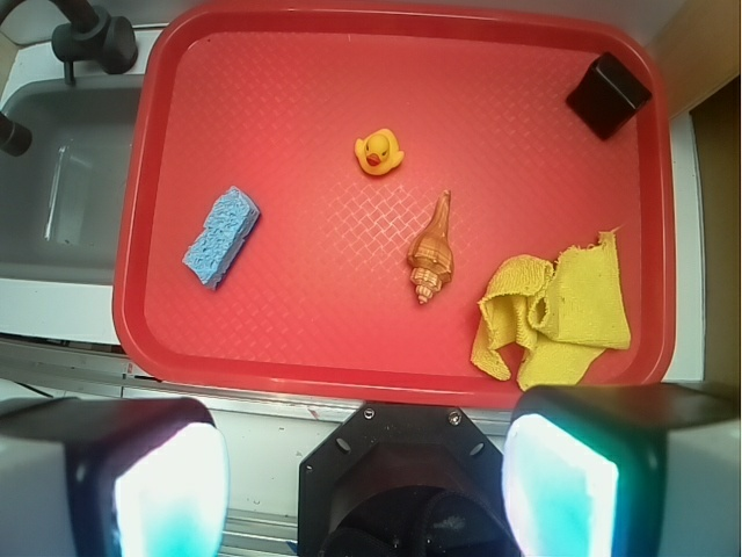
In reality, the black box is 1.9 inches wide.
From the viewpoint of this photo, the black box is 10.2 inches away.
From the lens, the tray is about 12.1 inches away.
